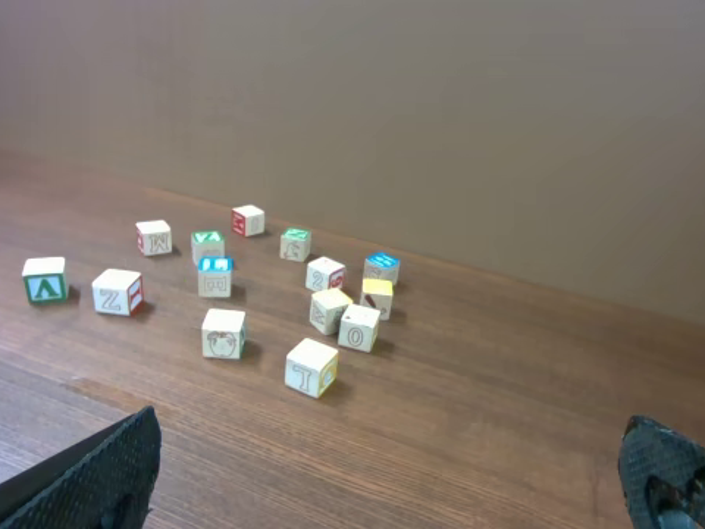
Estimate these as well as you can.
So how much further back is the point at column 6, row 194 than the point at column 619, row 359, then?

About 20.0 cm.

need distance the point at column 497, row 274 to the point at column 663, row 169

About 22.4 cm.

In the actual world, the point at column 619, row 359 is how far from the point at column 481, row 356?

About 14.9 cm.

Camera-to-point at column 497, row 274 range?

About 60.8 cm.

Along the viewing direction, how far away is the point at column 438, row 31?

About 53.2 cm.

